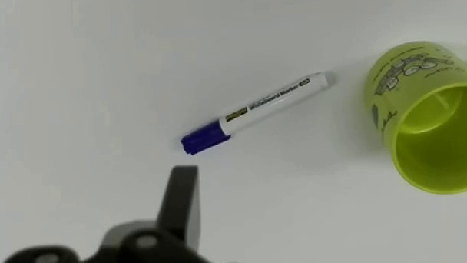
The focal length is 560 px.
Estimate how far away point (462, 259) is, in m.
0.549
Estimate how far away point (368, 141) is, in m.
0.490
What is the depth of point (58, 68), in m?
0.458
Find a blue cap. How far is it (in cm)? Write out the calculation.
Pixel: (209, 134)
Endpoints: (184, 149), (221, 130)
Size in the image = sqrt((221 - 184)^2 + (149 - 130)^2) = 42 px
True size: about 3.6 cm
Depth = focal length * true size / size in the image = 560 * 3.6 / 42 = 48.0 cm
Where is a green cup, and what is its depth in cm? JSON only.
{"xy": [445, 117], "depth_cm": 46.4}
